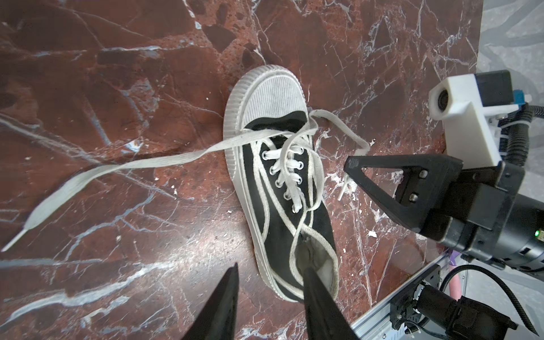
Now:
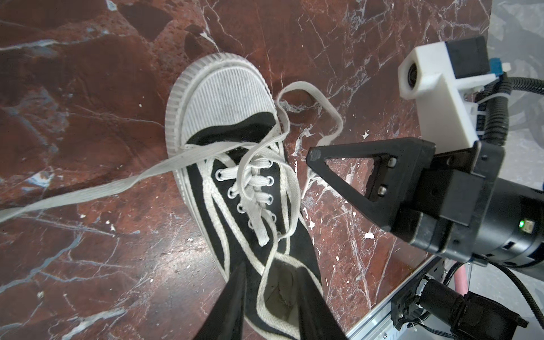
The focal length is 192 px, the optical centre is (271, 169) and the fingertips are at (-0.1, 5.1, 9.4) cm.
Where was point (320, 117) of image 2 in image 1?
[335, 124]
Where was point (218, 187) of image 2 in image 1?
[263, 164]
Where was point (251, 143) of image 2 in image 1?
[290, 132]
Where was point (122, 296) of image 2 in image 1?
[174, 251]
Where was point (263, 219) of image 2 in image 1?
[297, 192]
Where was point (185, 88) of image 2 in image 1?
[248, 87]
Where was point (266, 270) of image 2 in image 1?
[297, 232]
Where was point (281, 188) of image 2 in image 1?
[308, 172]
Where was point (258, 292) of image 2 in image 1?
[291, 248]
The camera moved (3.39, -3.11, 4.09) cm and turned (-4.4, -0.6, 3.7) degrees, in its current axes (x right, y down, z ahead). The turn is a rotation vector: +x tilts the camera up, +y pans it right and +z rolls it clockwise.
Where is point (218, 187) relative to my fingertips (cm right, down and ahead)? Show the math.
Match in image 1: (263, 164)
Lens distortion: small
With the camera's turn undone = (263, 164) rotated by (4.4, 0.6, -3.7) degrees = (264, 150)
Parallax in x = 264 - 218 = 46 px
Pixels from centre = 264 - 271 = -7 px
Depth = (focal length * move right - pixels from centre * move ahead) / parallax = (192 * 3.39 - (-7) * 4.09) / 46 = (650.88 - (-28.63)) / 46 = 679.51 / 46 = 14.8 cm
Right of the camera = (x - centre x) * depth / focal length = (218 - 271) * 14.8 / 192 = -4.1 cm
Down from the camera = (y - centre y) * depth / focal length = (187 - 169) * 14.8 / 192 = 1.4 cm
From the fingertips = (right, down, depth) - fingertips = (-4.1, 1.4, 14.8) - (-0.1, 5.1, 9.4) = (-4.0, -3.7, 5.4) cm
Between the fingers? no
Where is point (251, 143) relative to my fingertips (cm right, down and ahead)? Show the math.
Match in image 1: (290, 132)
Lens distortion: small
With the camera's turn undone = (290, 132) rotated by (4.4, 0.6, -3.7) degrees = (289, 115)
Parallax in x = 289 - 251 = 38 px
Pixels from centre = 289 - 271 = 18 px
Depth = (focal length * move right - pixels from centre * move ahead) / parallax = (192 * 3.39 - 18 * 4.09) / 38 = (650.88 - 73.62) / 38 = 577.26 / 38 = 15.2 cm
Right of the camera: about -1.6 cm
Down from the camera: about -1.9 cm
From the fingertips = (right, down, depth) - fingertips = (-1.6, -1.9, 15.2) - (-0.1, 5.1, 9.4) = (-1.5, -7.0, 5.8) cm
Between the fingers? no
